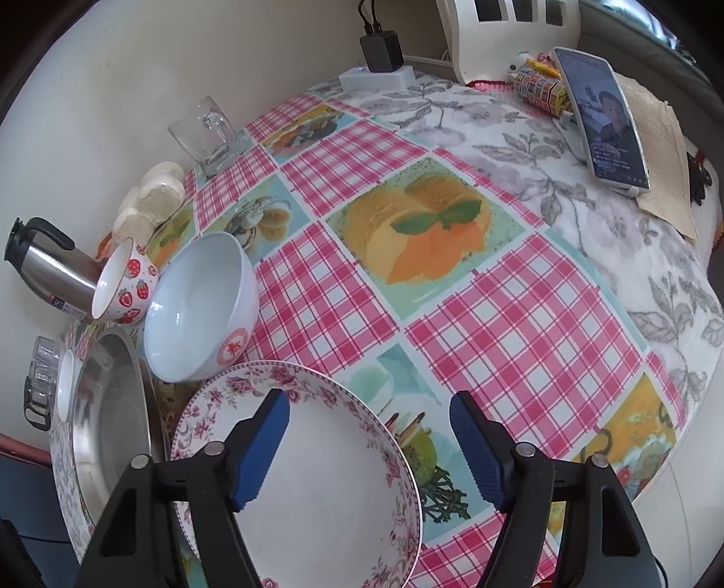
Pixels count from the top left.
> How far is point (565, 374) from where the picture was taken? Roughly is fine. Tell me briefly.
Point (565, 374) sits about 13 centimetres away.
> What's the depth to point (185, 144)? Roughly is fine. Tell me briefly.
Looks like 28 centimetres.
> Which is nearer in depth, point (380, 386) or point (228, 285)? Tell me briefly.
That's point (380, 386).
> how far apart point (228, 285) and point (466, 244)
Roughly is fine. Tell me briefly.
Just about 18 centimetres.
